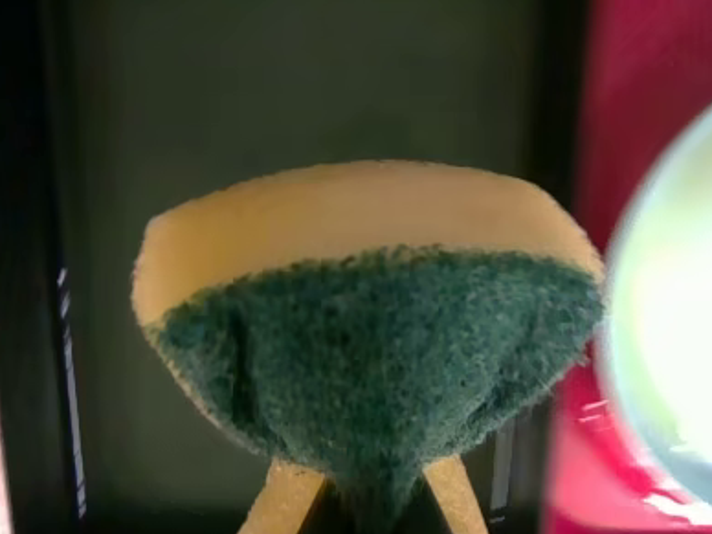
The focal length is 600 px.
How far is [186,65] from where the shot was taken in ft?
0.700

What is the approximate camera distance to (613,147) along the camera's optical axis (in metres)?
0.214

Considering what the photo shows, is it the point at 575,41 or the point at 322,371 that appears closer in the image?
the point at 322,371

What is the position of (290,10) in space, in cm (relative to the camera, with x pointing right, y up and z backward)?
(-2.2, 8.9, -20.9)

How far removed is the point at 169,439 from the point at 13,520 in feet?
0.191

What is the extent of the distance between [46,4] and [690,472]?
0.984ft

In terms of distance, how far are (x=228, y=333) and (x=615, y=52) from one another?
19.2 centimetres

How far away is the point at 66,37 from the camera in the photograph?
0.697ft

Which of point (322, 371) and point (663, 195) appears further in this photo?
point (663, 195)

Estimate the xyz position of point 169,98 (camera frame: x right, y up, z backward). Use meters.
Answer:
(-0.066, 0.060, -0.216)

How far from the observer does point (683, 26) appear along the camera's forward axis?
206mm

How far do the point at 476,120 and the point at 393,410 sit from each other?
16.2 centimetres

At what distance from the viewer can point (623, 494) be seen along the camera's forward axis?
0.802 feet

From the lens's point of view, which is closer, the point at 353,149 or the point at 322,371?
the point at 322,371

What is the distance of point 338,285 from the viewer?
67 millimetres

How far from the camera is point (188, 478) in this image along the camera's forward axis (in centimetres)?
24.6

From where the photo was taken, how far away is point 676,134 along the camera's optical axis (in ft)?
0.700
